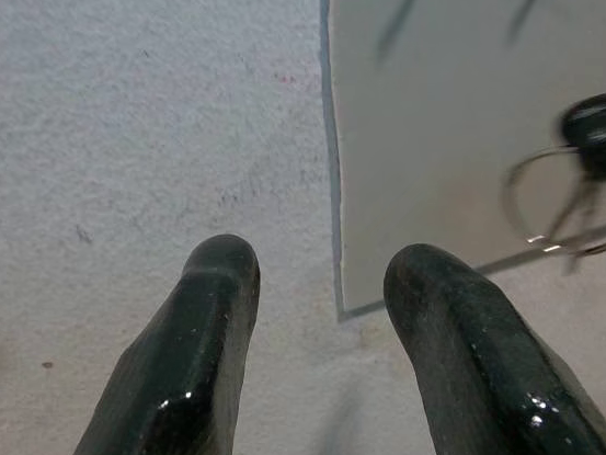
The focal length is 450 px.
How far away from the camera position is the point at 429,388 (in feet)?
0.271

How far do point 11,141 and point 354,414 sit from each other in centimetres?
22.0

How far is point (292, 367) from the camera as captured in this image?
22.7cm

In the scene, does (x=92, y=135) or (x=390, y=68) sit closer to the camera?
(x=92, y=135)

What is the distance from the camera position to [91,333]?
6.86 inches

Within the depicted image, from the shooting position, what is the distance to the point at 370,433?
273mm

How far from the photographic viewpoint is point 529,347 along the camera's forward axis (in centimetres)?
6.4

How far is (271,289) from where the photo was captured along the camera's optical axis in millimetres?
203

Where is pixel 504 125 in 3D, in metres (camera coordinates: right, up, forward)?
(0.097, 0.049, 0.216)

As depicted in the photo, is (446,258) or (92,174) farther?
(92,174)

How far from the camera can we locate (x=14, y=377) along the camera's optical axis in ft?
0.554

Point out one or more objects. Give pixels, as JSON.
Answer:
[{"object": "key ring", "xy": [550, 207]}]

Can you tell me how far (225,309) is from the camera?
0.071m

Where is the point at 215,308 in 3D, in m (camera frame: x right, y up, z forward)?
(-0.014, -0.013, 0.069)

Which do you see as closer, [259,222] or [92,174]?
[92,174]

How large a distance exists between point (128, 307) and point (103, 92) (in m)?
0.083

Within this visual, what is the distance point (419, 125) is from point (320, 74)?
5.3 cm

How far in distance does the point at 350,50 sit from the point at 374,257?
95 mm
